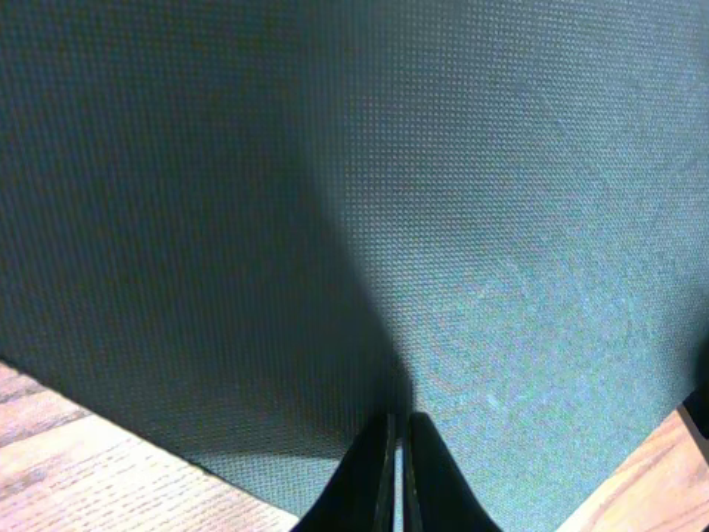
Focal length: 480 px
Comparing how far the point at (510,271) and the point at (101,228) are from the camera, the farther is the point at (510,271).
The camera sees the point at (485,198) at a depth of 0.111 m.
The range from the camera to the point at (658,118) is 0.120 m.
